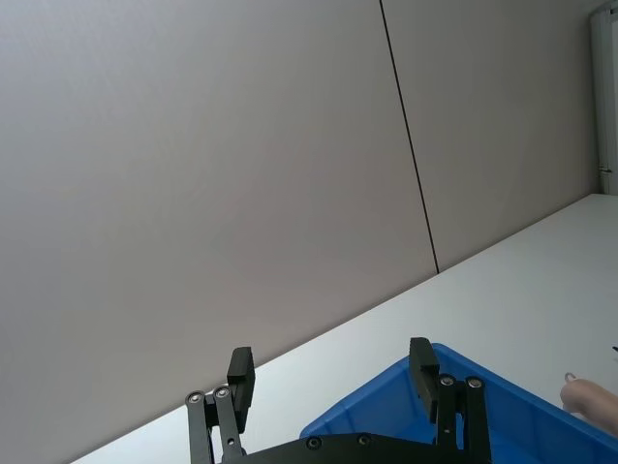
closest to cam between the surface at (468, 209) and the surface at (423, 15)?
The surface at (423, 15)
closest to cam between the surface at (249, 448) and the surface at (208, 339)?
The surface at (249, 448)
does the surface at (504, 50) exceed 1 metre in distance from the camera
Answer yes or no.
No
